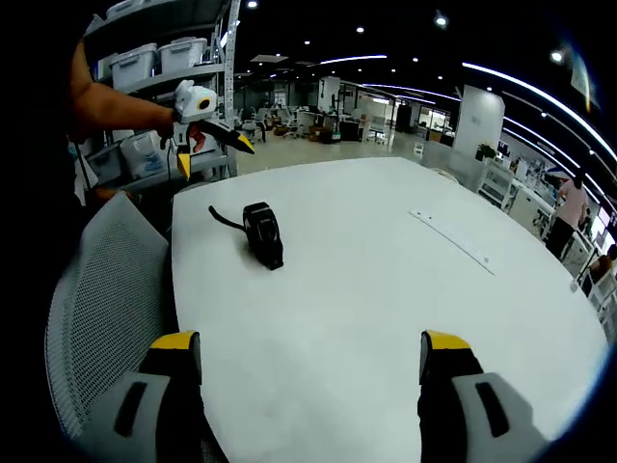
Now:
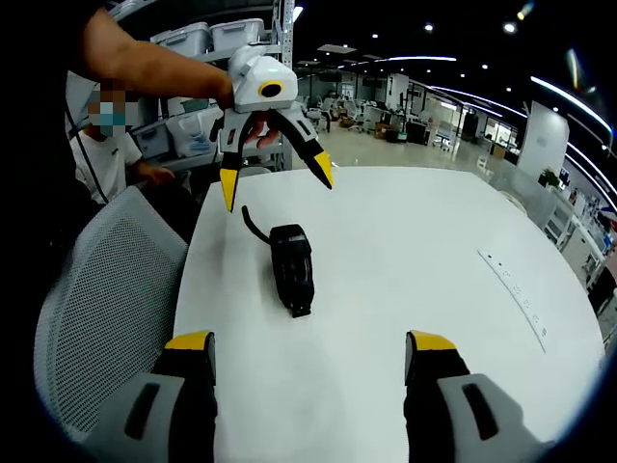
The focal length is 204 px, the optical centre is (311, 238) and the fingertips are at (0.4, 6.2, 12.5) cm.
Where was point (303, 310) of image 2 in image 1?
[277, 262]
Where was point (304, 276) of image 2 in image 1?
[274, 235]
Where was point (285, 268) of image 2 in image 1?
[261, 231]
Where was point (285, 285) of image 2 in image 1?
[261, 245]
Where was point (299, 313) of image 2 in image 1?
[274, 265]
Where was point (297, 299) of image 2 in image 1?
[271, 255]
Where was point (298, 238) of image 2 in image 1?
[266, 208]
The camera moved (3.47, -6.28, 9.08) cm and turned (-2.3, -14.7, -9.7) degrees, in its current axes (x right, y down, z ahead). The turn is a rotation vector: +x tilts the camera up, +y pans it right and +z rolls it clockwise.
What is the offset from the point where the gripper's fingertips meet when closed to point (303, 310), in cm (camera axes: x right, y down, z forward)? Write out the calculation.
Match in image 1: (277, 262)
Lens distortion: small
Corrected for the turn = (277, 262) rotated by (2.3, 14.7, 9.7) degrees = (327, 252)
Disparity in y = 252 − 310 = -58 px
Pixels from centre = 252 − 238 = 14 px
Depth = (focal length × move down − pixels from centre × move ahead) ÷ disparity = (204 × (-6.28) − 14 × 9.08) ÷ (-58) = (-1281.12 − 127.12) ÷ (-58) = -1408.24 ÷ (-58) = 24.3 cm
Right of the camera ≈ -1.0 cm
Down from the camera ≈ 8.9 cm
From the fingertips = (right, down, depth) − fingertips = (-1.0, 8.9, 24.3) − (0.4, 6.2, 12.5) = (-1.4, 2.7, 11.8) cm
Between the fingers? no
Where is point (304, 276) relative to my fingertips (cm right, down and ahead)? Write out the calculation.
Match in image 1: (274, 235)
Lens distortion: small
Corrected for the turn = (274, 235) rotated by (2.3, 14.7, 9.7) degrees = (328, 225)
Disparity in y = 225 − 276 = -51 px
Pixels from centre = 225 − 238 = -13 px
Depth = (focal length × move down − pixels from centre × move ahead) ÷ disparity = (204 × (-6.28) − (-13) × 9.08) ÷ (-51) = (-1281.12 − (-118.04)) ÷ (-51) = -1163.08 ÷ (-51) = 22.8 cm
Right of the camera = (x − centre x) × depth ÷ focal length = (304 − 311) × 22.8 ÷ 204 = -0.8 cm
Down from the camera = (y − centre y) × depth ÷ focal length = (276 − 238) × 22.8 ÷ 204 = 4.2 cm
From the fingertips = (right, down, depth) − fingertips = (-0.8, 4.2, 22.8) − (0.4, 6.2, 12.5) = (-1.2, -2.0, 10.3) cm
Between the fingers? no
